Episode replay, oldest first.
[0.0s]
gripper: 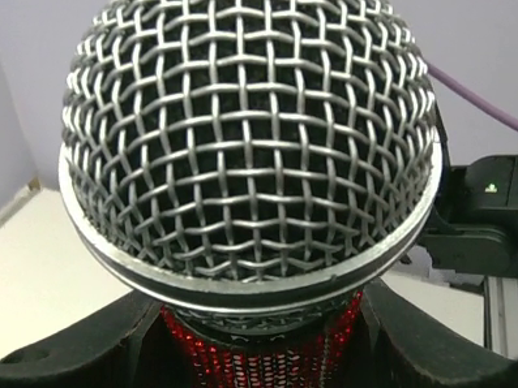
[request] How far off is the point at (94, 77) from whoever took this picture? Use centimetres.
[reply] About 7 centimeters.
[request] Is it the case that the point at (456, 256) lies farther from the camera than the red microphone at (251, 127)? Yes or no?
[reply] Yes.
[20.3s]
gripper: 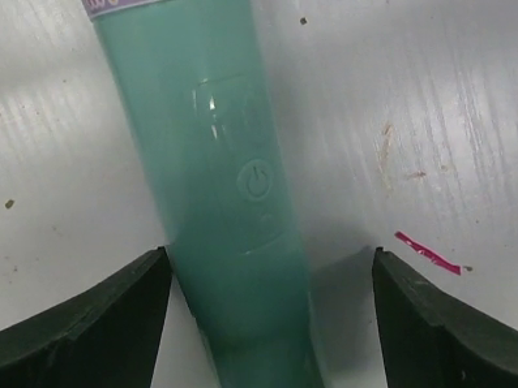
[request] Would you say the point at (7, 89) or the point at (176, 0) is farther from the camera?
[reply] The point at (7, 89).
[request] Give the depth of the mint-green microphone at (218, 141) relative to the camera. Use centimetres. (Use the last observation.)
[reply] About 11 centimeters.
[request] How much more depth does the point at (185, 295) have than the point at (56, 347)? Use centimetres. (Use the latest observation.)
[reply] About 5 centimeters.
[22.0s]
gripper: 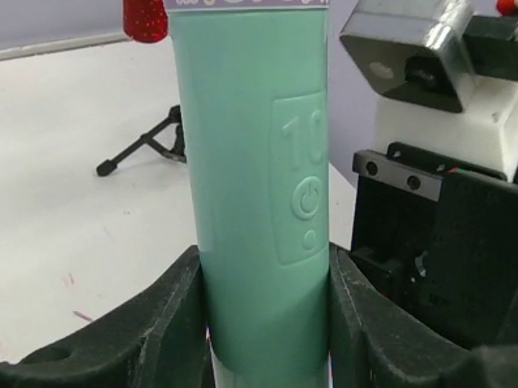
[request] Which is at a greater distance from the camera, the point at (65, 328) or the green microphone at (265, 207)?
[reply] The point at (65, 328).
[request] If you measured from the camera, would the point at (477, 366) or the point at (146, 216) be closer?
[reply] The point at (477, 366).
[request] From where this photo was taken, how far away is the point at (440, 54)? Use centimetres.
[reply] About 16 centimeters.
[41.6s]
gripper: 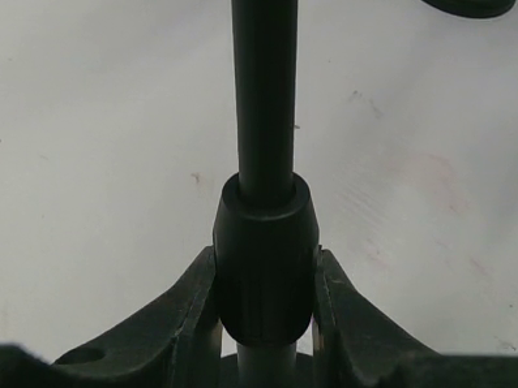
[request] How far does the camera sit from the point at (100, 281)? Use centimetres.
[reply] About 27 centimeters.
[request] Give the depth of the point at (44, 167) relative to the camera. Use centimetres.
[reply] About 30 centimeters.
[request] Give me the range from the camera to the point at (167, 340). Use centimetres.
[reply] About 8 centimeters.
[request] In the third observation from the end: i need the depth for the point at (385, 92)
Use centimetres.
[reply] About 14 centimeters.
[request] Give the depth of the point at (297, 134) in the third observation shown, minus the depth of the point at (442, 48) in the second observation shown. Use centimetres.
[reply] -2 centimeters.
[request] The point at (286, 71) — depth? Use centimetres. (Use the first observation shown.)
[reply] About 6 centimeters.
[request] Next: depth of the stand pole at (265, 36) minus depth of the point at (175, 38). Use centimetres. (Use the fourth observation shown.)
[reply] About -29 centimeters.
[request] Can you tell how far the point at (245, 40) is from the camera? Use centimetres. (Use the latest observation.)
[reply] About 9 centimeters.
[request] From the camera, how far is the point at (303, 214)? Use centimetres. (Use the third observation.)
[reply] About 12 centimeters.
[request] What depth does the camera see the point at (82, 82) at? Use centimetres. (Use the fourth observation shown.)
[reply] About 35 centimeters.
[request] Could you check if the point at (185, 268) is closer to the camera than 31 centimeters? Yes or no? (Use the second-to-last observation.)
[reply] Yes.
